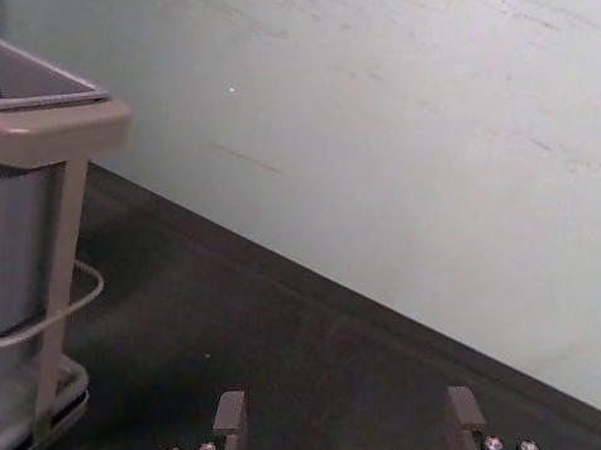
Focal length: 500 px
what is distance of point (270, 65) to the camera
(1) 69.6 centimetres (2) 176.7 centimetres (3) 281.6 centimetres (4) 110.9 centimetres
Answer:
1
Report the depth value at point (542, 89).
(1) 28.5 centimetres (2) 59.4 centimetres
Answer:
2
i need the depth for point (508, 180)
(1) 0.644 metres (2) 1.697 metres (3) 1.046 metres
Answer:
1
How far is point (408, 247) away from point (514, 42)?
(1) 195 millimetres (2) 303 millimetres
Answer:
2
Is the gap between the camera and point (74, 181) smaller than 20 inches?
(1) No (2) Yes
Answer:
2
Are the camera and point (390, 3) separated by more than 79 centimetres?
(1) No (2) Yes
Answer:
1
